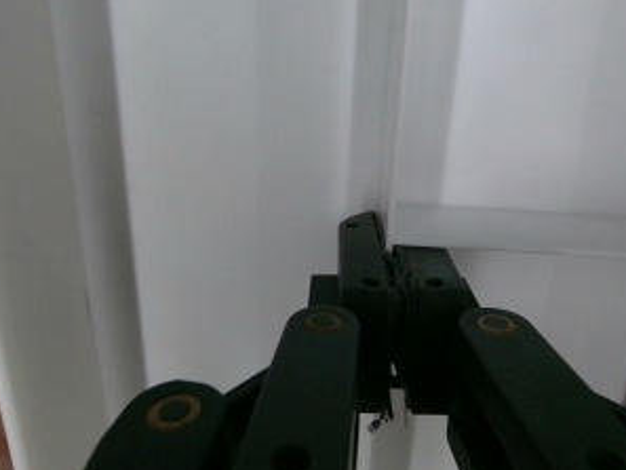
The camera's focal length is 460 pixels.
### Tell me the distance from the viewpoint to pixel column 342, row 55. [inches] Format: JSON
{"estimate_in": 5.1}

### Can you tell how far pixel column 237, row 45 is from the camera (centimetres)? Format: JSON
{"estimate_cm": 13.2}

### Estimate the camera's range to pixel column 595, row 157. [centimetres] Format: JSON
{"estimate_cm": 13.7}

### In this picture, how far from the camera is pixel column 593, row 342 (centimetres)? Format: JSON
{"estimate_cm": 16.3}

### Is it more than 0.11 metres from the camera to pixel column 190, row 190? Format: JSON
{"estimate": true}

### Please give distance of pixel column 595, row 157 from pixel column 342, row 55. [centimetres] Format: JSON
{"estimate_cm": 8.5}

